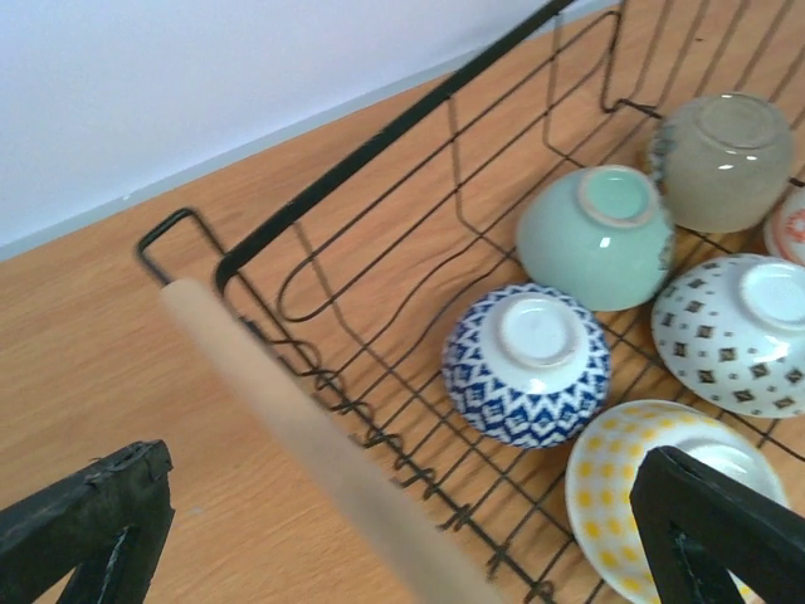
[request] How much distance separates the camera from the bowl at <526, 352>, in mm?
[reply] 299 mm from the camera.
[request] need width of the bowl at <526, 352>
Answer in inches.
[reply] Maybe 4.0 in.
